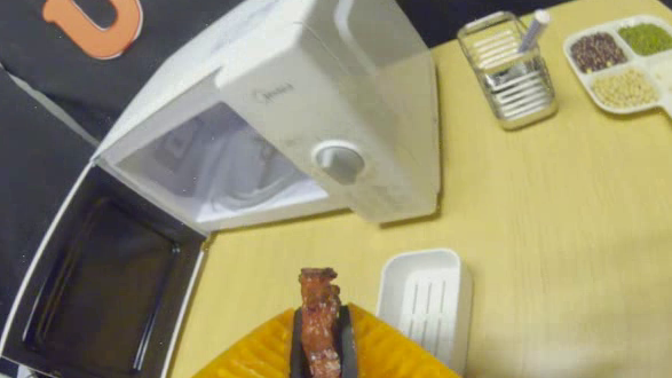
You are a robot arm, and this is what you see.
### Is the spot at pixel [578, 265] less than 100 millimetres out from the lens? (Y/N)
N

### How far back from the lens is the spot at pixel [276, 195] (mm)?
525 millimetres

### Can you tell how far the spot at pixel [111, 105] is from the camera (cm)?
91 centimetres

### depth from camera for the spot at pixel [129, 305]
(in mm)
443 millimetres

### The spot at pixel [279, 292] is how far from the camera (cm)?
46 centimetres

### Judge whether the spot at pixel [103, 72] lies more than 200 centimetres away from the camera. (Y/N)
N

